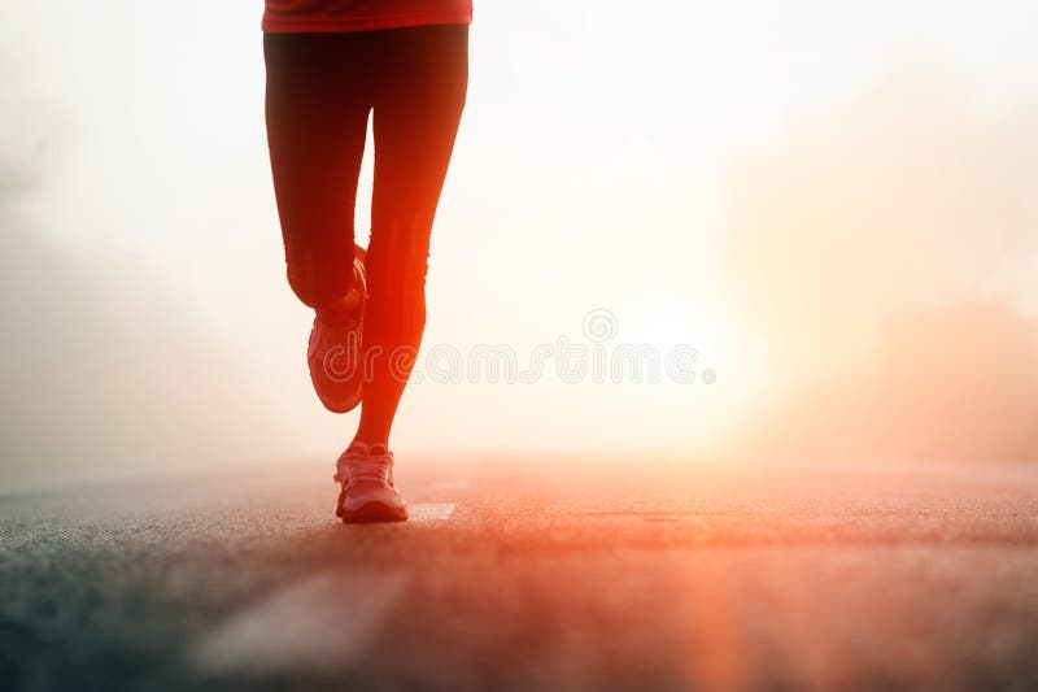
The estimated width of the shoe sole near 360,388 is 0.09 m.
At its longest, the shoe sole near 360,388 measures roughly 0.28 m.
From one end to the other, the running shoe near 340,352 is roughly 0.27 m.
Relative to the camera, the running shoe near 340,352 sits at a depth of 2.56 m.
